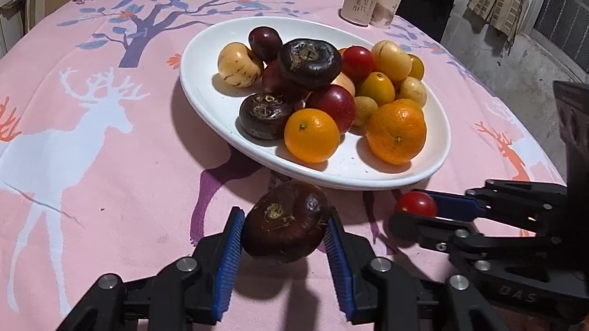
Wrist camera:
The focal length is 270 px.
the dark wrinkled fruit at pixel [285, 226] breadth: 3.3 centimeters.
viewer distance to the small red tomato at pixel [417, 203]: 15.0 centimeters.
the small red tomato at pixel [417, 203] to the dark purple fruit at pixel [263, 38] straight line: 16.6 centimeters.
